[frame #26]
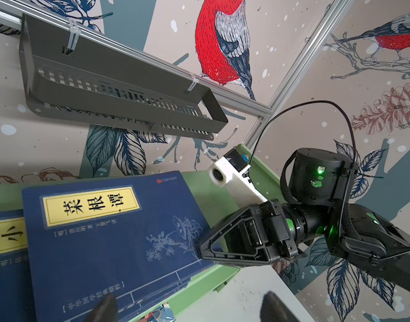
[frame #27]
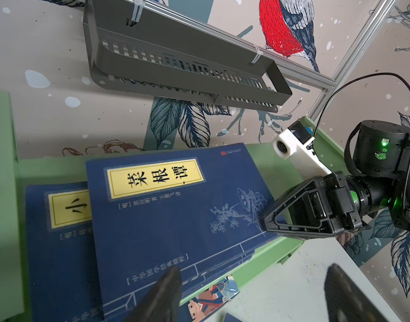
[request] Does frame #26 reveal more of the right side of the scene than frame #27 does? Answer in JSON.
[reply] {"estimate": "yes"}
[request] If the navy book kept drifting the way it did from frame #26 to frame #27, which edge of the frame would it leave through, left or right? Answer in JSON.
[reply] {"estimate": "right"}
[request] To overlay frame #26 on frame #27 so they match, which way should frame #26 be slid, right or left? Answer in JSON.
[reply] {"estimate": "right"}
